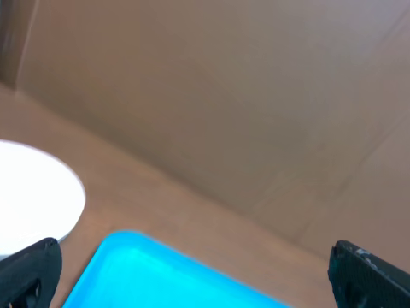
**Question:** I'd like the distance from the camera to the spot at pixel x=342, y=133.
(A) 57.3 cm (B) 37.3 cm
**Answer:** (A)

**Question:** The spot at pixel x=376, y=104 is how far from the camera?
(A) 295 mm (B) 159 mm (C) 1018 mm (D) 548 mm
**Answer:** (D)

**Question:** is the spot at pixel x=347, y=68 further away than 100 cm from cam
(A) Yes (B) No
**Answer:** (B)

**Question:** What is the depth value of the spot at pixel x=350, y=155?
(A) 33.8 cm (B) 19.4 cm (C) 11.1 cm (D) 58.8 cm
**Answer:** (D)

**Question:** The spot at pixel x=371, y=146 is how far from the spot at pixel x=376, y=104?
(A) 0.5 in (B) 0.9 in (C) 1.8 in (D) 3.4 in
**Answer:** (D)

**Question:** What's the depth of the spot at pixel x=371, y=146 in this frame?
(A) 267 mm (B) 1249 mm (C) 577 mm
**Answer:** (C)

